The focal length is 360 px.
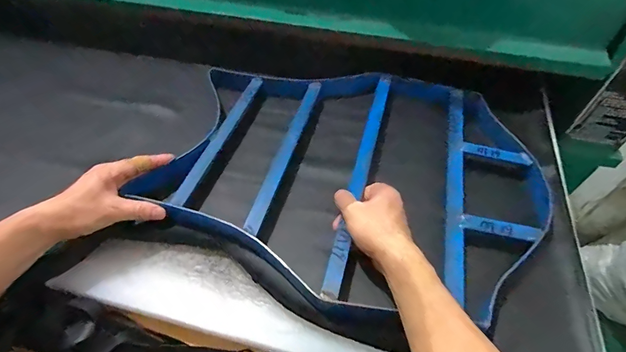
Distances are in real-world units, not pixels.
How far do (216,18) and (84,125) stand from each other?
0.964 feet

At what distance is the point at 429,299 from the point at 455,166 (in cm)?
23.5

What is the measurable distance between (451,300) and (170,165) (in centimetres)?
38.3

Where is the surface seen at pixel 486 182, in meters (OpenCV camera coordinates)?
(0.227, 0.008, 0.468)

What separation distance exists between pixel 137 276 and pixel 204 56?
0.407 metres

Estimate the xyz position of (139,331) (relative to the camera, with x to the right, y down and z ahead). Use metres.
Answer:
(-0.205, 0.184, 0.425)

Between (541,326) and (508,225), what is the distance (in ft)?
0.368

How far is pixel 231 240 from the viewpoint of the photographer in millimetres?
433

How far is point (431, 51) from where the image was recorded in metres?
0.553

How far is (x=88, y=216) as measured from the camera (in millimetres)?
397

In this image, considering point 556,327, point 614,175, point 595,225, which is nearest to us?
point 556,327

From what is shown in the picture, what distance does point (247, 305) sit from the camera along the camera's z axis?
42.5 cm

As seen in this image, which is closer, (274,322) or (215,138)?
(274,322)

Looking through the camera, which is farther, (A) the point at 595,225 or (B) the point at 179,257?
(A) the point at 595,225

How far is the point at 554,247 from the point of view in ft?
1.355

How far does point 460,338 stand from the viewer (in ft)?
0.892

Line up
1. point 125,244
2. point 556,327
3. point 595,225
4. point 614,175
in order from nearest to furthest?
point 556,327, point 125,244, point 614,175, point 595,225

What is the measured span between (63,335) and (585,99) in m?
0.796

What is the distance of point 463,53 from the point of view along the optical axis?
54.3cm

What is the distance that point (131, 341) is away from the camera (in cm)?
42.0

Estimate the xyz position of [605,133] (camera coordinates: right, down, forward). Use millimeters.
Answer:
(493, -72, 600)

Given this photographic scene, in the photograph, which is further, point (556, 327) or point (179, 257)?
point (179, 257)

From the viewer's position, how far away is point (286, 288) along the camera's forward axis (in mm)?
417
